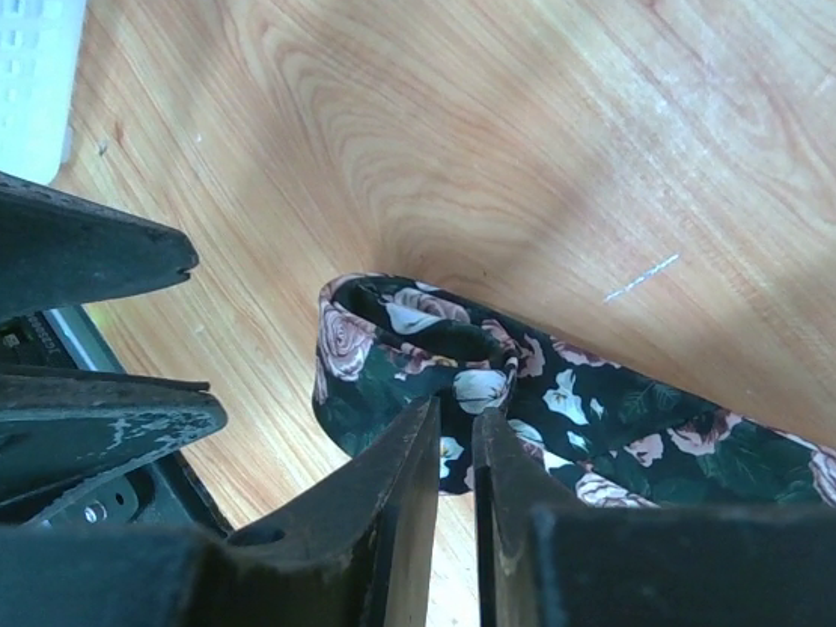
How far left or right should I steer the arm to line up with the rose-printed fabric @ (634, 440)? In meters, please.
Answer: Right 0.04 m.
